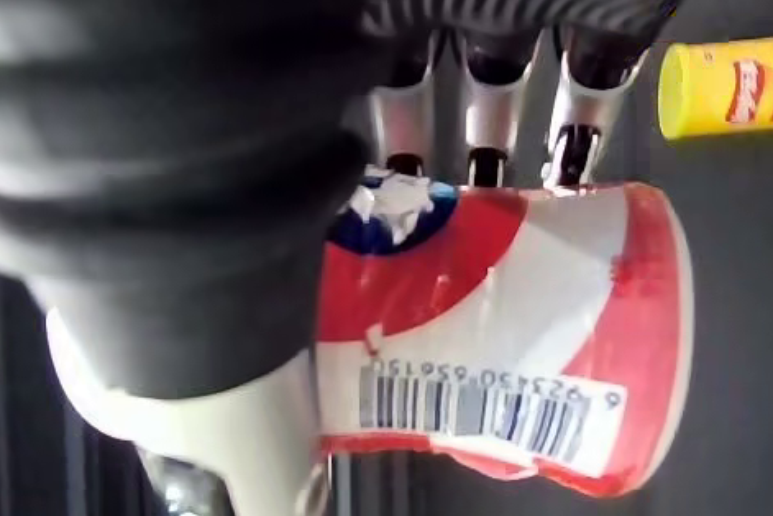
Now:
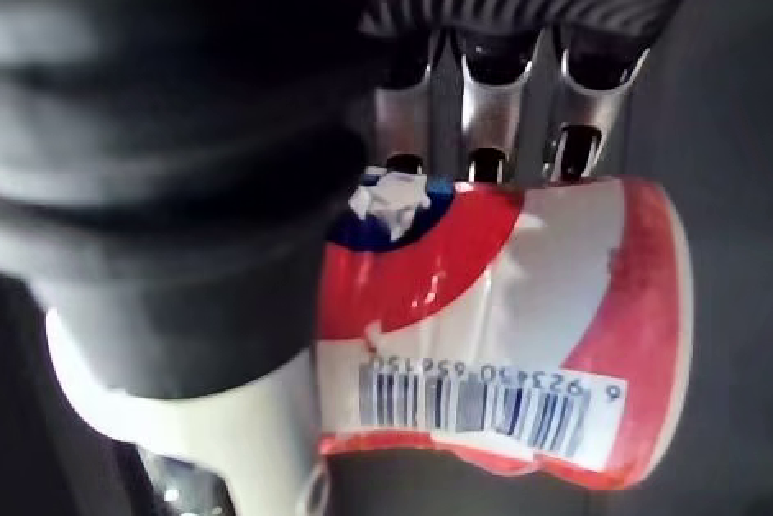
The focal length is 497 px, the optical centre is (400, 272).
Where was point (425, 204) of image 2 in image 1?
moved
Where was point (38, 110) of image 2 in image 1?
on the gripper
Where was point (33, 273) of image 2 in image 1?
on the gripper
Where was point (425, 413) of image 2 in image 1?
moved
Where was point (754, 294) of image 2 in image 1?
[732, 368]
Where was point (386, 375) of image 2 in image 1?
moved
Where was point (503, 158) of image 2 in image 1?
on the gripper
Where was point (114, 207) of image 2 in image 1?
on the gripper
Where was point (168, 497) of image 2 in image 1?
on the gripper
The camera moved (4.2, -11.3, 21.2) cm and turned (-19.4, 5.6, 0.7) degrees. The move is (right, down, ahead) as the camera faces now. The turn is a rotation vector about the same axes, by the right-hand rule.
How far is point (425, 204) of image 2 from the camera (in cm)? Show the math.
Match in image 1: it moved, so can't triangulate
Estimated depth: about 9.8 cm
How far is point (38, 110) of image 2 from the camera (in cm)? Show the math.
Match in image 1: it moves with the camera, so can't triangulate
Estimated depth: about 4.4 cm
